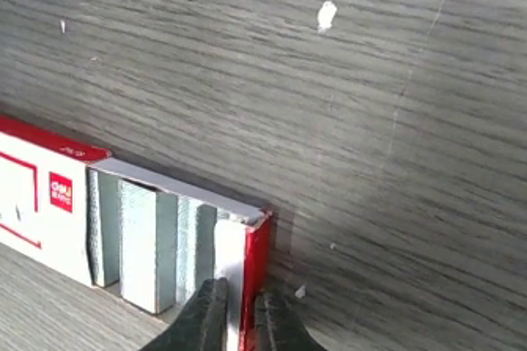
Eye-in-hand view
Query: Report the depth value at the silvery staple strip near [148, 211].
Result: 15.4 centimetres
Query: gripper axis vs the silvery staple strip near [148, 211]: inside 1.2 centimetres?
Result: nope
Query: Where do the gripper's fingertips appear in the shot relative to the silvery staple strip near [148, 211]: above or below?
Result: below
